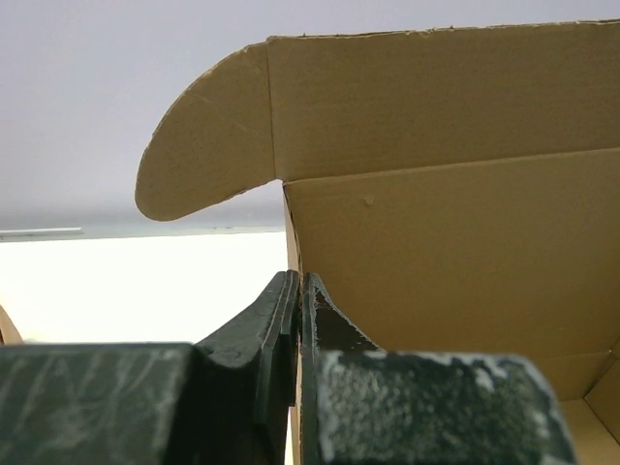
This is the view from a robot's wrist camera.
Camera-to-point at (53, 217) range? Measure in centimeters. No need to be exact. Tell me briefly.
56 centimeters from the camera.
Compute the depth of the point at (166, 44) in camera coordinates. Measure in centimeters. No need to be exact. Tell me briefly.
Approximately 43 centimeters.
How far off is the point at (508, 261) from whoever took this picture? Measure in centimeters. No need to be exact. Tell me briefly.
Somewhere near 20 centimeters.
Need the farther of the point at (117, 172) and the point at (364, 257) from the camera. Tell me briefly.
Farther: the point at (117, 172)
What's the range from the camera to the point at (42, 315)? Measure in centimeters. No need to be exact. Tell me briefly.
41 centimeters or so.
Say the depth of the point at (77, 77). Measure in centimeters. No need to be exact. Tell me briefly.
Close to 44 centimeters.
